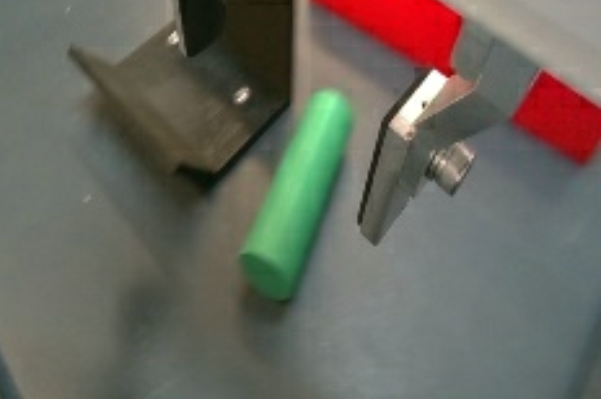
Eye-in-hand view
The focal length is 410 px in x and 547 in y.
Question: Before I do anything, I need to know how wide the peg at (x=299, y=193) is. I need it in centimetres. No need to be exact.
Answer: 3 cm.

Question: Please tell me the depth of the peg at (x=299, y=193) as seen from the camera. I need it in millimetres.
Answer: 224 mm.

